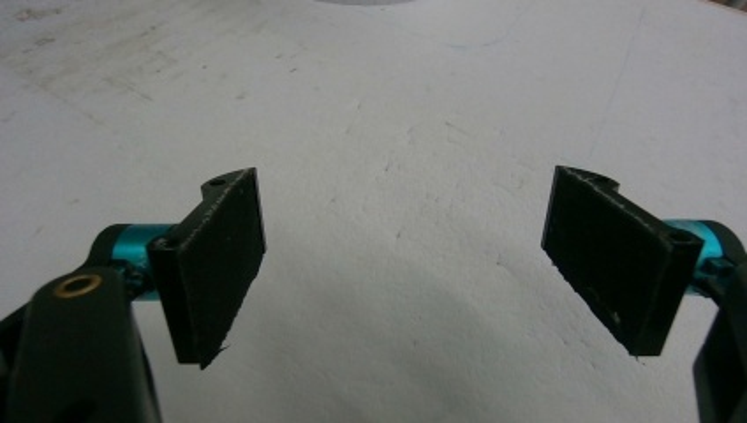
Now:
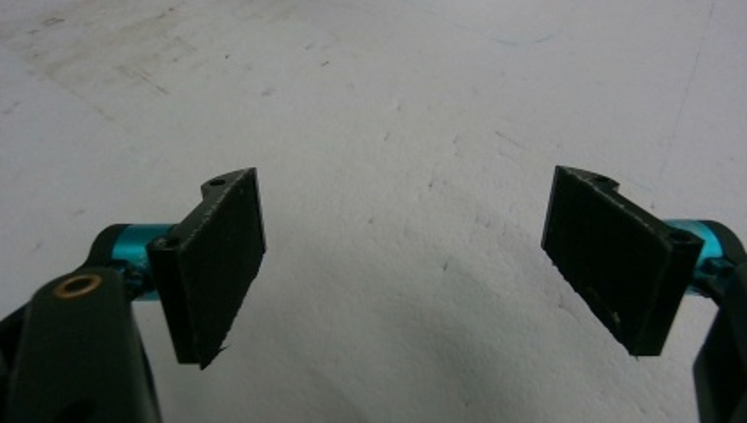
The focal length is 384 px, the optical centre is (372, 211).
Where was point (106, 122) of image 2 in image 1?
[96, 126]
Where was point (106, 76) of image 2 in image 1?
[95, 87]
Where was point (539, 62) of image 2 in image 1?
[487, 63]
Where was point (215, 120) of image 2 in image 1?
[195, 121]
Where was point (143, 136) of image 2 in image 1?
[130, 136]
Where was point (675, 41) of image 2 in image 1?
[609, 41]
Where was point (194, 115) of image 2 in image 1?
[176, 117]
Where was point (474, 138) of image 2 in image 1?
[426, 128]
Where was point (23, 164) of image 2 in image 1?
[22, 163]
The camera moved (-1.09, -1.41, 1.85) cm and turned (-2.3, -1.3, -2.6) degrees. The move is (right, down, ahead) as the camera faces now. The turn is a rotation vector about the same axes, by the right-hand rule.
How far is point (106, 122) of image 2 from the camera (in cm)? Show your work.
Same point in image 1: (96, 126)
Lens distortion: small
Without the rotation = (96, 126) rotated by (2.3, 1.3, 2.6) degrees = (111, 99)
Parallax in y = 99 - 122 = -23 px
Pixels from centre = 99 - 211 = -112 px
Depth = (focal length * move down - pixels from centre * move ahead) / parallax = (384 * (-1.41) - (-112) * 1.85) / (-23) = (-541.44 - (-207.2)) / (-23) = -334.24 / (-23) = 14.5 cm
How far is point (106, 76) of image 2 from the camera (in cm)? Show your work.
Same point in image 1: (95, 87)
Lens distortion: small
Without the rotation = (95, 87) rotated by (2.3, 1.3, 2.6) degrees = (110, 60)
Parallax in y = 60 - 76 = -16 px
Pixels from centre = 60 - 211 = -151 px
Depth = (focal length * move down - pixels from centre * move ahead) / parallax = (384 * (-1.41) - (-151) * 1.85) / (-16) = (-541.44 - (-279.35)) / (-16) = -262.09 / (-16) = 16.4 cm
